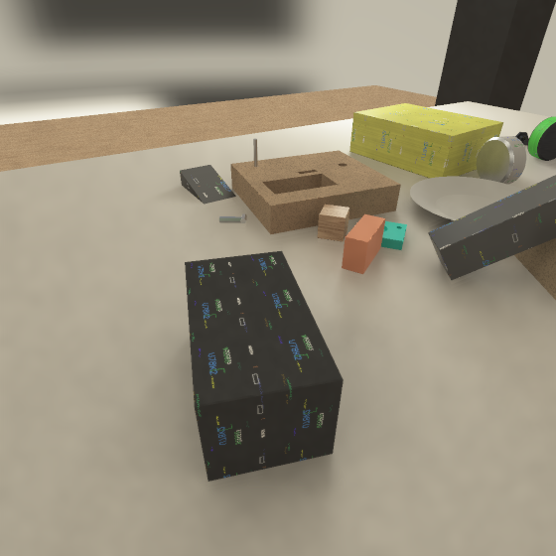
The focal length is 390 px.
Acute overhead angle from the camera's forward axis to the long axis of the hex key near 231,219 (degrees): 90
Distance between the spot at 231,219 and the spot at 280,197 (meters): 0.083
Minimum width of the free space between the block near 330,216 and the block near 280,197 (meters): 0.006
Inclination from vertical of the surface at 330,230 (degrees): 0
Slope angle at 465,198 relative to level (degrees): 2
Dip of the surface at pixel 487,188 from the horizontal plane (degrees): 22
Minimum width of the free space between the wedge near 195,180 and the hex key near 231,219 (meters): 0.071
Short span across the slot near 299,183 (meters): 0.054
